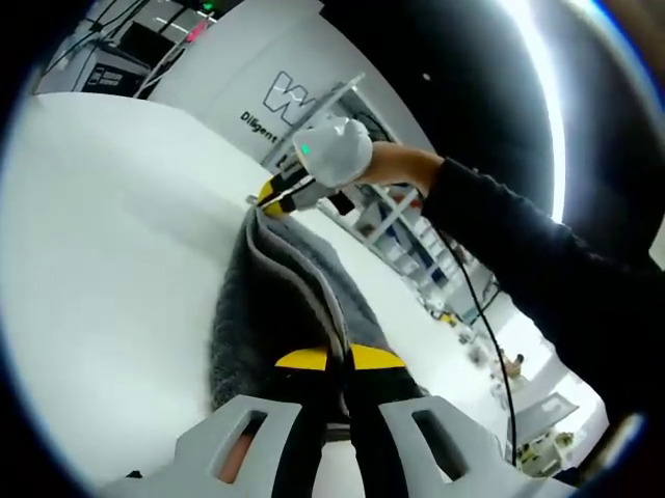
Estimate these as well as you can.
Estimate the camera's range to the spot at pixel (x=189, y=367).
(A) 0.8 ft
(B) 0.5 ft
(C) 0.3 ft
C

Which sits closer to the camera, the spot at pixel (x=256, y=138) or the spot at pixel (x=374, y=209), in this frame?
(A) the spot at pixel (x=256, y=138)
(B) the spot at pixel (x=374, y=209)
A

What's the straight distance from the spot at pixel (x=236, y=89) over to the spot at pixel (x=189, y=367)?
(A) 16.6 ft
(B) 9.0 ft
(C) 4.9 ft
B

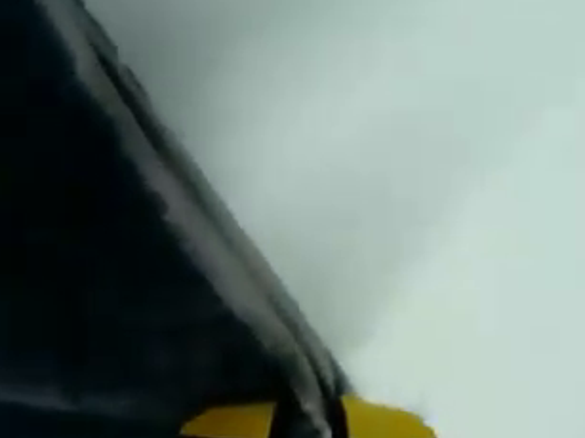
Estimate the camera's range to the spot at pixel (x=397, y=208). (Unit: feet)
0.4 ft

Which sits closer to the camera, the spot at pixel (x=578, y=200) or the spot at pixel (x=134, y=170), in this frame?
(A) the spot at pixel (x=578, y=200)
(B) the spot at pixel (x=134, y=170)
B

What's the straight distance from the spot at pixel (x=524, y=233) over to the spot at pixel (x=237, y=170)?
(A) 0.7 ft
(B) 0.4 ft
B

